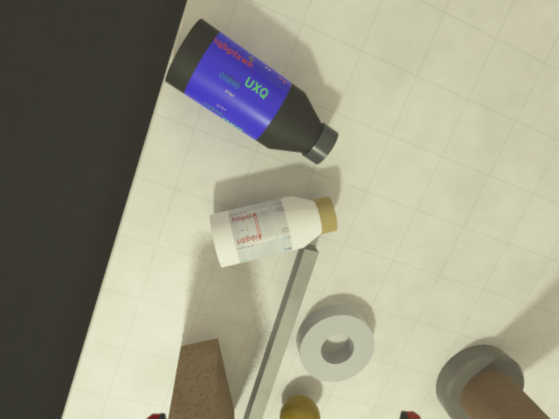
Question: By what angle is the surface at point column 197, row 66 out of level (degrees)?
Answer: 10 deg

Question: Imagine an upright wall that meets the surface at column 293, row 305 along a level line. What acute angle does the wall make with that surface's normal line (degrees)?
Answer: 0 deg

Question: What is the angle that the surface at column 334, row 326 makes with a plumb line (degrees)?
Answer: 90 deg

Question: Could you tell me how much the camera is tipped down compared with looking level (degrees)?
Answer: 73 deg

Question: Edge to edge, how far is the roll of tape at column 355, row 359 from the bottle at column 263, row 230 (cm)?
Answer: 7.6 cm

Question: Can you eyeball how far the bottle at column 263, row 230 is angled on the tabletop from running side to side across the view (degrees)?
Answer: 11 deg

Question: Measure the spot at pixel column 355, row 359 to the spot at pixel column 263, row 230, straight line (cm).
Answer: 16.8 cm

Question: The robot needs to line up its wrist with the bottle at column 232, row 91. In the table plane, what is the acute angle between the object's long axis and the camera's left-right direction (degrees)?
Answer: 34 deg

